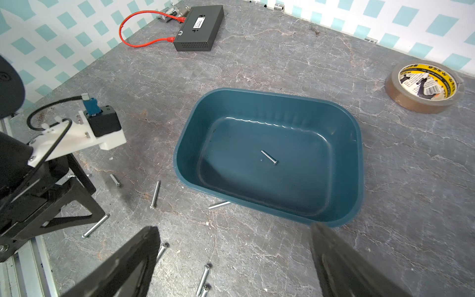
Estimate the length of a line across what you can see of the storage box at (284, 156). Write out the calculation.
Physical span ≈ 24.7 cm
Endpoints: (178, 140), (363, 169)
Span in pixels = √((363 − 178)² + (169 − 140)²) = 187 px
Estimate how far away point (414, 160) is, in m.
0.256
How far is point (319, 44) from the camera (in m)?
0.398
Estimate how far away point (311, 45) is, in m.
0.400
